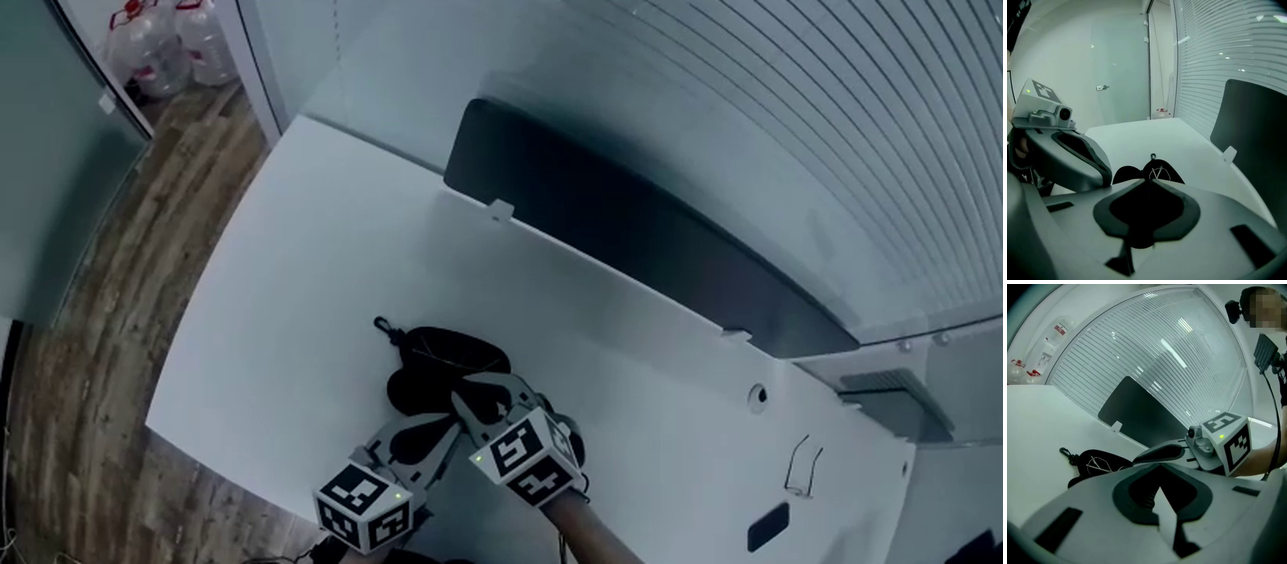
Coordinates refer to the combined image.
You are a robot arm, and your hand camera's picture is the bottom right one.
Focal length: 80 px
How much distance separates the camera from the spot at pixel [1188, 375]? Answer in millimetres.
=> 418
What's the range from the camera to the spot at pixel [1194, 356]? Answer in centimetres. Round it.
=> 39
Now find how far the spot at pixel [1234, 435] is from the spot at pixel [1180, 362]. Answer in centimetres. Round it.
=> 50
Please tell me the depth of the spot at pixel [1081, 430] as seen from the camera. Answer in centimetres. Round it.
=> 23
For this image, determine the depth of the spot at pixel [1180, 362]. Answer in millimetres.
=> 384
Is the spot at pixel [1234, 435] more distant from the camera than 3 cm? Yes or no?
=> yes
